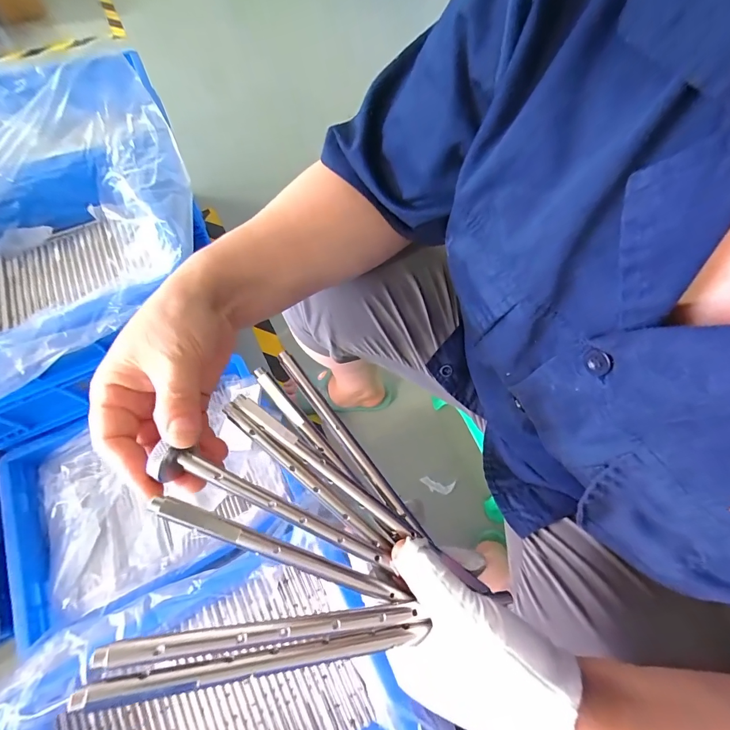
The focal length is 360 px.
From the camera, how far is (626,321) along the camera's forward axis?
0.168 m

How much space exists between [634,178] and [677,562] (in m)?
0.196

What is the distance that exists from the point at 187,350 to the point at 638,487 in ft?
0.846

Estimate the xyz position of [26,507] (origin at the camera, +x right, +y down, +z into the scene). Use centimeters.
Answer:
(-51.8, 21.8, 54.8)

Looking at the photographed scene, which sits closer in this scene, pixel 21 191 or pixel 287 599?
pixel 287 599

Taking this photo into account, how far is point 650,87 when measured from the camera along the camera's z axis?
5.35 inches

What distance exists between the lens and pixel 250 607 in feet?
1.536

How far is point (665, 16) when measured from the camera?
126 millimetres

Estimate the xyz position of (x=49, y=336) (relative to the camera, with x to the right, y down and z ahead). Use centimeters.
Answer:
(-38.6, -3.5, 43.8)

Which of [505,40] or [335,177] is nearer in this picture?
[505,40]

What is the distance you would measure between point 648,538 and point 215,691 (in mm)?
519

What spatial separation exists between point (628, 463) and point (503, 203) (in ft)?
0.509

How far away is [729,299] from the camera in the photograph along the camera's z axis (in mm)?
154

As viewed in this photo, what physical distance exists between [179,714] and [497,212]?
0.627 meters

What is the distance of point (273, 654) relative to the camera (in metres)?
0.160

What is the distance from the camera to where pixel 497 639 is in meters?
0.168

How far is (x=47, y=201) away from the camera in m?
0.579

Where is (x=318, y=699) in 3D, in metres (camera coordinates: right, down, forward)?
(-0.056, 0.407, 0.436)

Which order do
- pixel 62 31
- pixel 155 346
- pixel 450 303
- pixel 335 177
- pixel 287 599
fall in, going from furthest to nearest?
1. pixel 62 31
2. pixel 287 599
3. pixel 450 303
4. pixel 335 177
5. pixel 155 346

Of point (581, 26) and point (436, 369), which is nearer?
point (581, 26)

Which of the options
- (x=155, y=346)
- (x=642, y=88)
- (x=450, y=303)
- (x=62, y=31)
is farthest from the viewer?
(x=62, y=31)

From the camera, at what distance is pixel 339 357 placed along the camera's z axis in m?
0.421

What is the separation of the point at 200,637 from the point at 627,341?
22.7 cm
